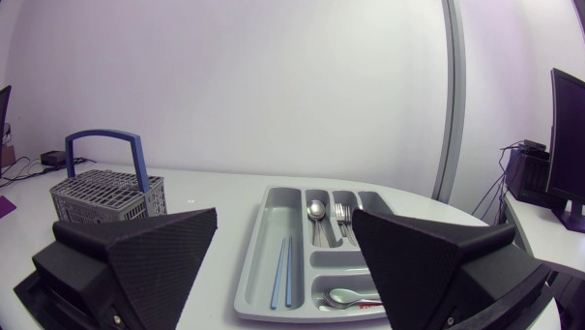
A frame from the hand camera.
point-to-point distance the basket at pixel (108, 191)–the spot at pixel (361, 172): 0.809m
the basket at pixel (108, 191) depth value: 0.263m
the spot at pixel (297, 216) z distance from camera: 0.501m
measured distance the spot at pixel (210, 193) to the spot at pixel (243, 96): 0.362m
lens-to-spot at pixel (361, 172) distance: 0.839m
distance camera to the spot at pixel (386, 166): 0.839m
